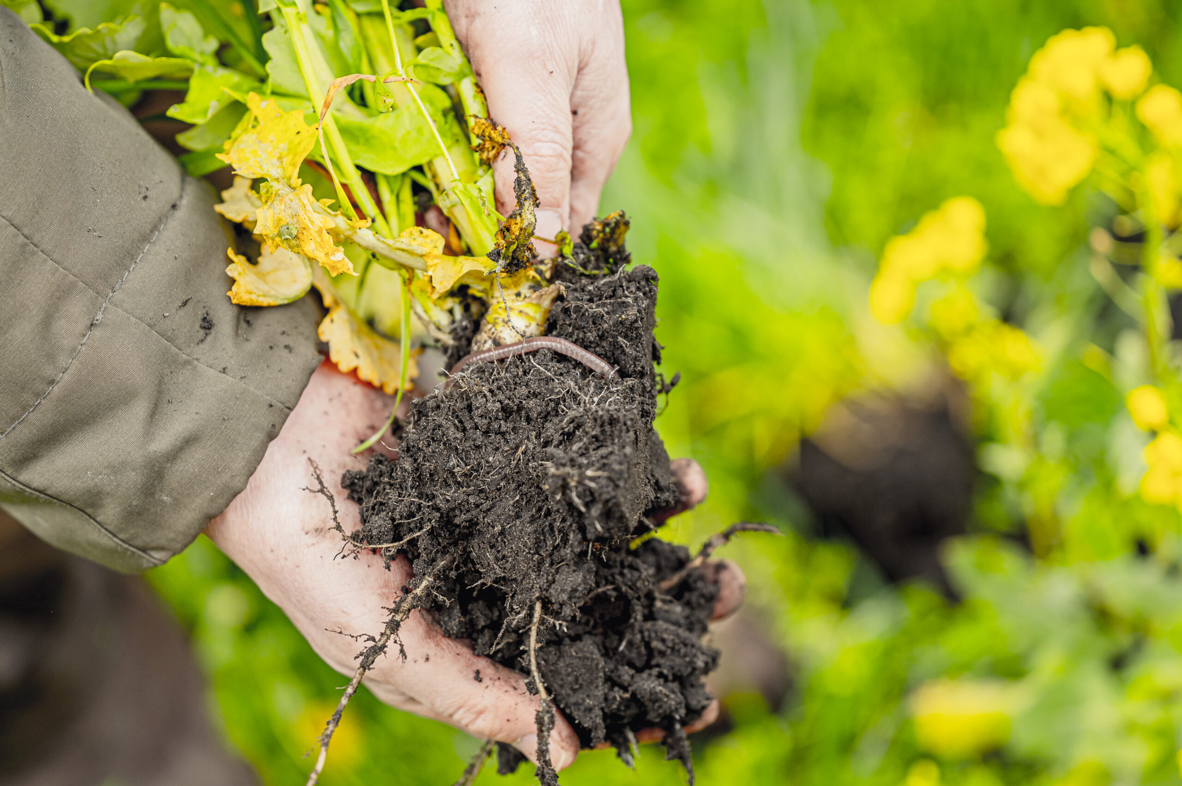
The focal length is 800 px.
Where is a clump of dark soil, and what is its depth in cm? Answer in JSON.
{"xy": [557, 517], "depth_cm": 23.7}
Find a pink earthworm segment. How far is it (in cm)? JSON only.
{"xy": [534, 348], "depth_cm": 26.0}
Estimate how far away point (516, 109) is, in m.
0.26
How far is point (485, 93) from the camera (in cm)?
26.2
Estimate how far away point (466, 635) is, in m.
0.27
